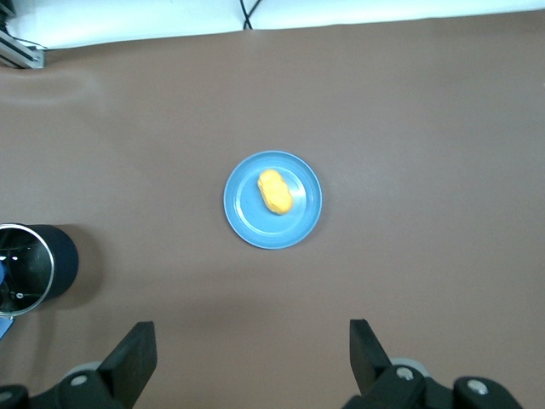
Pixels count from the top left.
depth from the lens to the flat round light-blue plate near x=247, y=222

67.5 cm.

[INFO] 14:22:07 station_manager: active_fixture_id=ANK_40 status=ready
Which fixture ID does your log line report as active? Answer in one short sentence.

The active fixture ID is ANK_40.

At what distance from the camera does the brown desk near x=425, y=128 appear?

68.3 cm.

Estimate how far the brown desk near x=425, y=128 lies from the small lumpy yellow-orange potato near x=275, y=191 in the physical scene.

34.3 cm.

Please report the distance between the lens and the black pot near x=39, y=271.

66.2 cm.

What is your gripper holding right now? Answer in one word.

Nothing

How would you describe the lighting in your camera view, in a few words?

Bright and fairly even

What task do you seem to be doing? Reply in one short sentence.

I seem to be moving a lumpy yellow item between a blue plate and a dark pot.

